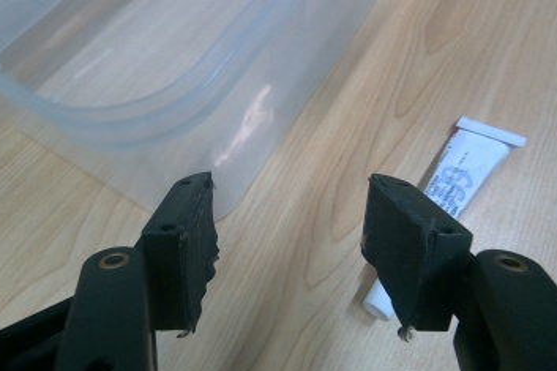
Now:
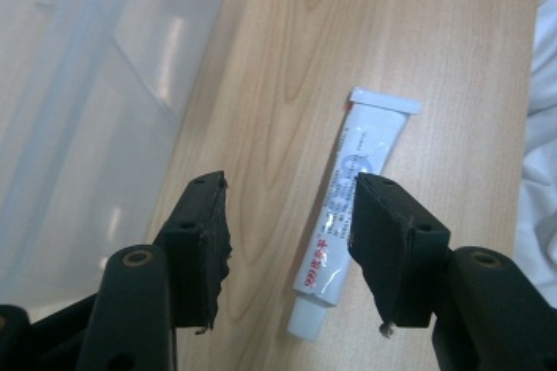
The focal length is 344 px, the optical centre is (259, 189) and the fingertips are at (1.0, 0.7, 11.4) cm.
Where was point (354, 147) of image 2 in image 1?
[455, 161]
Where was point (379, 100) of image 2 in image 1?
[485, 129]
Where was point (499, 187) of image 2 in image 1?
out of view
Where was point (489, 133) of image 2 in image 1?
out of view
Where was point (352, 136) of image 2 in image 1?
[454, 153]
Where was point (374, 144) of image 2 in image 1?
[476, 162]
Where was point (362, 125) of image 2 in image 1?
[465, 146]
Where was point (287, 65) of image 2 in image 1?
[402, 89]
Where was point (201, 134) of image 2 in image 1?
[314, 124]
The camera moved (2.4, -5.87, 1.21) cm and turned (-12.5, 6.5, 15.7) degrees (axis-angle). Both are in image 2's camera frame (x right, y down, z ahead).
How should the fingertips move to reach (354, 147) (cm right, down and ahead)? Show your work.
Match in image 1: (455, 161)
Lens distortion: small
With the camera's turn undone = (455, 161) rotated by (12.5, -6.5, -15.7) degrees = (391, 39)
Disparity in y = 39 - 147 = -108 px
Pixels from centre = 39 - 189 = -150 px
Depth = (focal length × move down - pixels from centre × move ahead) / disparity = (344 × (-5.87) - (-150) × 1.21) / (-108) = (-2019.28 - (-181.5)) / (-108) = -1837.78 / (-108) = 17.0 cm
Right of the camera = (x - centre x) × depth / focal length = (354 - 259) × 17.0 / 344 = 4.7 cm
Down from the camera = (y - centre y) × depth / focal length = (147 - 189) × 17.0 / 344 = -2.1 cm
Offset = (right, down, depth) - fingertips = (4.7, -2.1, 17.0) - (1.0, 0.7, 11.4) = (3.7, -2.8, 5.6) cm
Would the fingertips close on that exact spot? no
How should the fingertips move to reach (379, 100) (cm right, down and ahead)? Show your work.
Match in image 1: (485, 129)
Lens distortion: small
With the camera's turn undone = (485, 129) rotated by (12.5, -6.5, -15.7) degrees = (414, -2)
Disparity in y = -2 - 100 = -102 px
Pixels from centre = -2 - 189 = -191 px
Depth = (focal length × move down - pixels from centre × move ahead) / disparity = (344 × (-5.87) - (-191) × 1.21) / (-102) = (-2019.28 - (-231.11)) / (-102) = -1788.17 / (-102) = 17.5 cm
Right of the camera = (x - centre x) × depth / focal length = (379 - 259) × 17.5 / 344 = 6.1 cm
Down from the camera = (y - centre y) × depth / focal length = (100 - 189) × 17.5 / 344 = -4.5 cm
Offset = (right, down, depth) - fingertips = (6.1, -4.5, 17.5) - (1.0, 0.7, 11.4) = (5.1, -5.2, 6.1) cm
Would the fingertips close on that exact spot? no
